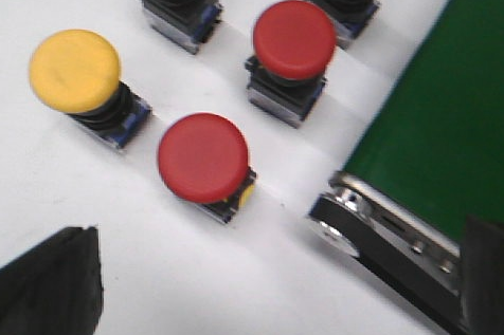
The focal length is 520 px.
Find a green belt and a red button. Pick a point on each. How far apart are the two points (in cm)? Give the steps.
Green belt: at (502, 142), depth ≈ 23.1 cm
Red button: at (202, 157), depth ≈ 21.9 cm
Difference in the image plane ≈ 13.0 cm
Depth difference = 23.1 − 21.9 = 1.2 cm
Straight-line distance = √(difference in the image plane² + depth difference²) = √(13.0² + 1.2²) = 13.1 cm
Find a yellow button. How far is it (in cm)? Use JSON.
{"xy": [74, 71], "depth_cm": 22.9}
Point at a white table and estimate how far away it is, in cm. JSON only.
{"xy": [290, 333], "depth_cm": 27.1}
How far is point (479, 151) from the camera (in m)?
0.229
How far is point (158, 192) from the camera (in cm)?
28.8
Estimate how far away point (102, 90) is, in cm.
22.8
